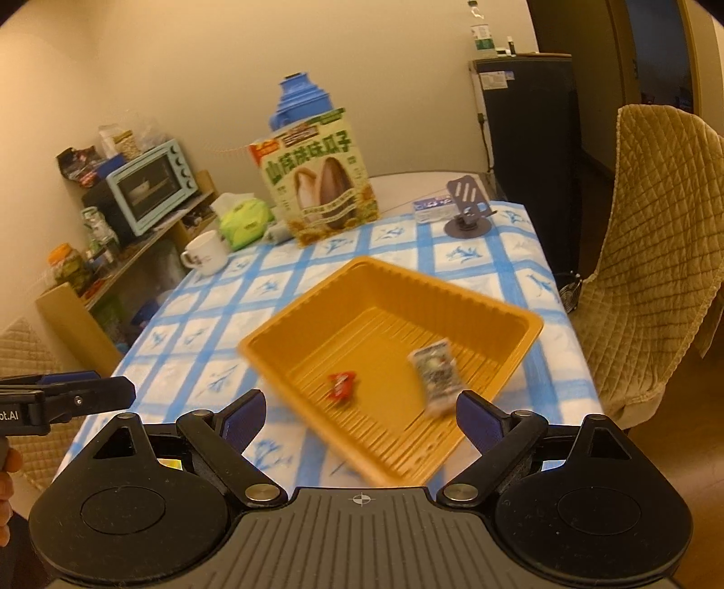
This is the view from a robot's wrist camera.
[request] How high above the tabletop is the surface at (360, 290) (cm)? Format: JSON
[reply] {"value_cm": 3.0}
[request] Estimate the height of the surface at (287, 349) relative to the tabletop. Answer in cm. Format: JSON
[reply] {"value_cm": 2.8}
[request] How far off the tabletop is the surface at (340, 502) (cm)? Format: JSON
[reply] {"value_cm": 23.3}
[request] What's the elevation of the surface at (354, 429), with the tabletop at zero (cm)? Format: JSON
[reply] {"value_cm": 0.0}
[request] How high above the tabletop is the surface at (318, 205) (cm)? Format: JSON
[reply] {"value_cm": 7.7}
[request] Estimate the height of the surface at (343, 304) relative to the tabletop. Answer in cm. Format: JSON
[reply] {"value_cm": 2.8}
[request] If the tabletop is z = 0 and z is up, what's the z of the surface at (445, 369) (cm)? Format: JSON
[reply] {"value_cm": 2.3}
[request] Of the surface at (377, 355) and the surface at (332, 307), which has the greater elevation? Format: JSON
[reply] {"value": "surface at (332, 307)"}
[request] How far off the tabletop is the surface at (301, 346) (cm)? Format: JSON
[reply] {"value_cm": 1.9}
